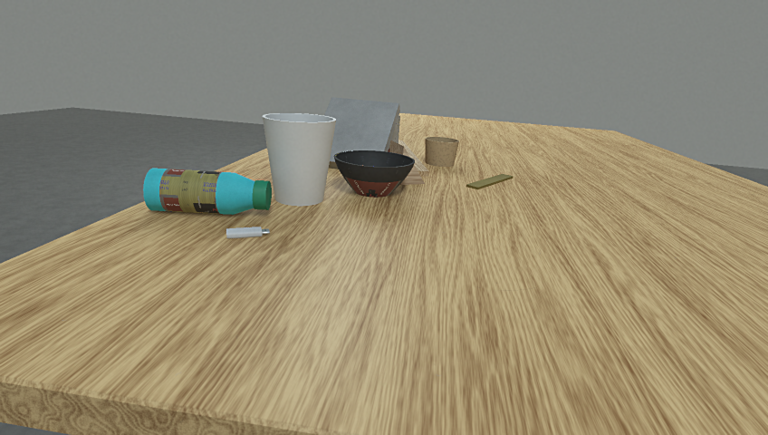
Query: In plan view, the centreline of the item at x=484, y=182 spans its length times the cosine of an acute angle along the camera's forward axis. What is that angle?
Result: 39 deg
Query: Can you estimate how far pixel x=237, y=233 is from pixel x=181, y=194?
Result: 82mm
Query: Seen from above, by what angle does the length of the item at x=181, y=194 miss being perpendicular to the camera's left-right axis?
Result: 86 deg
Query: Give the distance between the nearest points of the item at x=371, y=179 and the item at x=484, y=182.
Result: 102mm
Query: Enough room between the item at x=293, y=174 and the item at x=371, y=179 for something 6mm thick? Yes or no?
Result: yes
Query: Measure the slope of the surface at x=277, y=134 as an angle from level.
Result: 82 deg
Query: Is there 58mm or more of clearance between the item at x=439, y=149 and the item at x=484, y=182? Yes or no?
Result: yes
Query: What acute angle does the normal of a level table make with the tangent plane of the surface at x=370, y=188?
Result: 38 deg
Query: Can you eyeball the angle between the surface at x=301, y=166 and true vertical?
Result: 7 deg
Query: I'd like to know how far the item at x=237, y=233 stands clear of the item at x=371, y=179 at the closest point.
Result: 142mm
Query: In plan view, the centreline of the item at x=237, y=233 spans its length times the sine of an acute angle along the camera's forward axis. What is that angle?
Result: 20 deg
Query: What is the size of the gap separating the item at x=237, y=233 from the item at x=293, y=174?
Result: 84mm
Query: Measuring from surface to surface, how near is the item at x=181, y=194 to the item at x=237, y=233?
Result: 36mm
